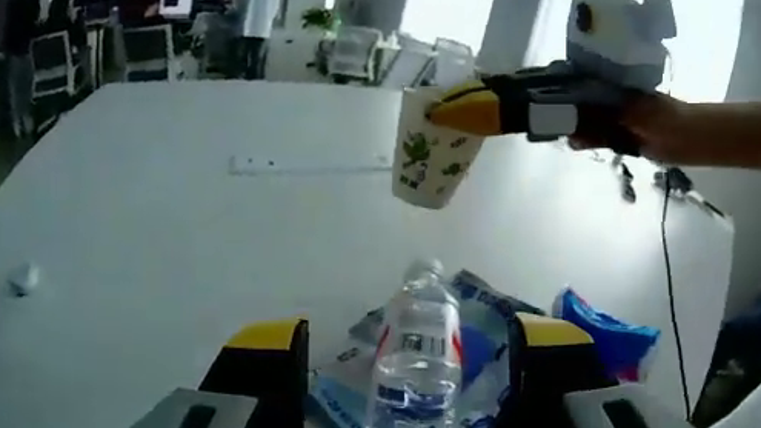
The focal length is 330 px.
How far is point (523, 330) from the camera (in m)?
0.09
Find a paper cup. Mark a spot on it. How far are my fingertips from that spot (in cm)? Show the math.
Where the fingertips would meet: at (393, 308), depth ~ 12.4 cm
Paper cup: at (434, 156), depth ~ 23.7 cm
Forward = object depth - fingertip depth = 23.7 - 12.4 = 11.3 cm
Right of the fingertips ~ 2.8 cm
Down from the fingertips ~ -7.0 cm
Total distance = sqrt(forward**2 + right**2 + down**2) = sqrt(11.3**2 + 2.8**2 + (-7.0)**2) = 13.6 cm
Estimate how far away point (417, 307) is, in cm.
20.8
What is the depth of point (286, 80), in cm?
294.7
